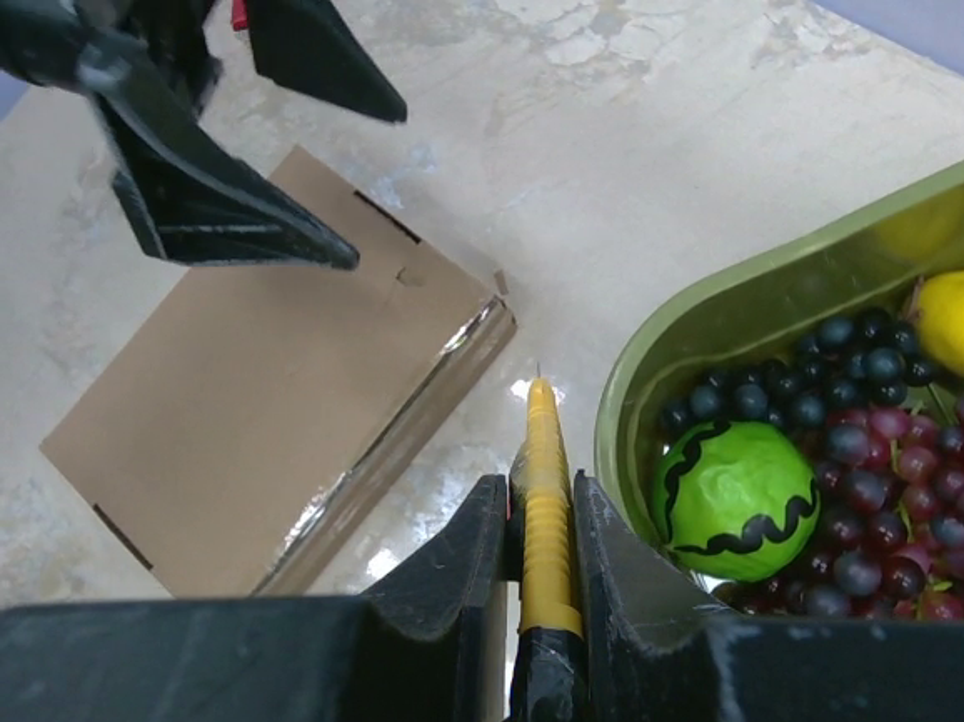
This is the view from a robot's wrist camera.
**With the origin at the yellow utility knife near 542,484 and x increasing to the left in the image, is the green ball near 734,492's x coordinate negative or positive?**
Negative.

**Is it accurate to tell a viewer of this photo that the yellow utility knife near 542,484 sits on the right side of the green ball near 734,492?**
No.

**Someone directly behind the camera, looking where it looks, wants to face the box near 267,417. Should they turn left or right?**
Left.

